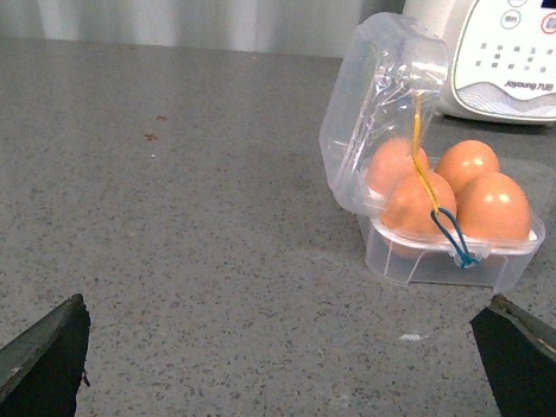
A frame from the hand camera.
Relative to my fingers, the smooth orange-brown egg at x=391, y=163 is on my right.
The smooth orange-brown egg at x=391, y=163 lies ahead of the gripper tips, along the gripper axis, by 15.1 centimetres.
